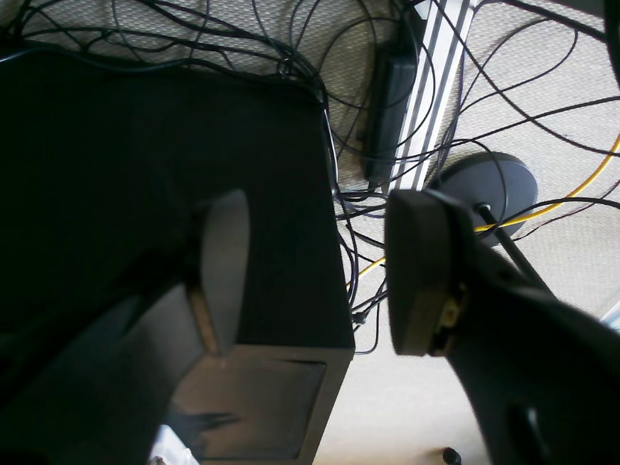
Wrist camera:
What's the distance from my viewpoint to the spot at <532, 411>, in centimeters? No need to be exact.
The camera is 6 cm from the spot at <532, 411>.
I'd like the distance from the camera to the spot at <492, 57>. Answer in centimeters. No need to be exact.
Estimated at 58 cm.
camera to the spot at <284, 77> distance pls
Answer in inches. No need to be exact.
That's 23 in.
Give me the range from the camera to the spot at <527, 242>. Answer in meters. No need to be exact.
Estimated at 0.83 m.
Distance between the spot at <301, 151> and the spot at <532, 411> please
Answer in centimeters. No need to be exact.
36 cm or so.
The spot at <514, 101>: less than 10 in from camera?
no
